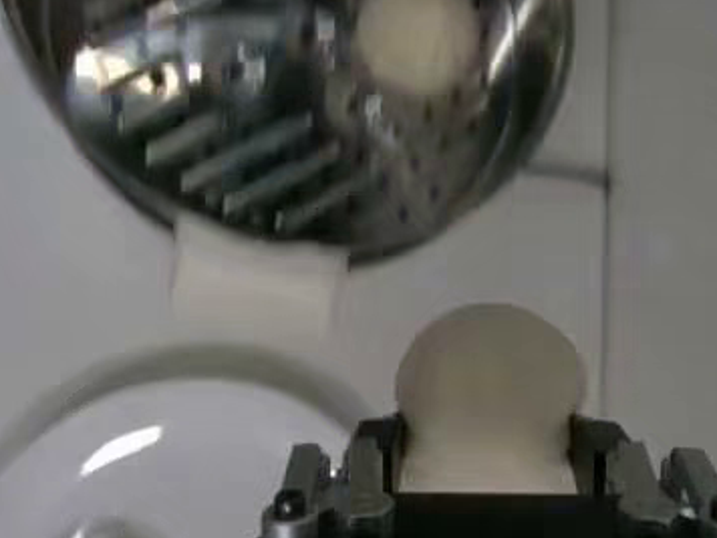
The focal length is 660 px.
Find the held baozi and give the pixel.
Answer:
[488,391]

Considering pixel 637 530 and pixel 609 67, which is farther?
pixel 609 67

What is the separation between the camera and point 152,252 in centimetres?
54.4

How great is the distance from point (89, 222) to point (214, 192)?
173 mm

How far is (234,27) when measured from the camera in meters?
0.42

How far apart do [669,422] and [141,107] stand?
532mm

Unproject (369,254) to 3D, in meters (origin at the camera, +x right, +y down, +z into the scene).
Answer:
(0.009, -0.009, 0.427)

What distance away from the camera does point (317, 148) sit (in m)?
0.43

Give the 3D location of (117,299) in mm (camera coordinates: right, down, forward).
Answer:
(-181, 23, 534)

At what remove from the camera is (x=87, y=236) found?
21.14 inches

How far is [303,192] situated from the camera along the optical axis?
0.42 meters

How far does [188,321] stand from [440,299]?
8.22 inches

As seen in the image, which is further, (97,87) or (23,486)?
(23,486)

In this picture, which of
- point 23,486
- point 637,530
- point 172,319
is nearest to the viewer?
point 637,530

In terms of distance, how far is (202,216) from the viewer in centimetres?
41.1

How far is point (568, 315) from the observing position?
604 millimetres

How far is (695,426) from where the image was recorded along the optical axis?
2.006ft

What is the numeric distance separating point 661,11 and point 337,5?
423 millimetres
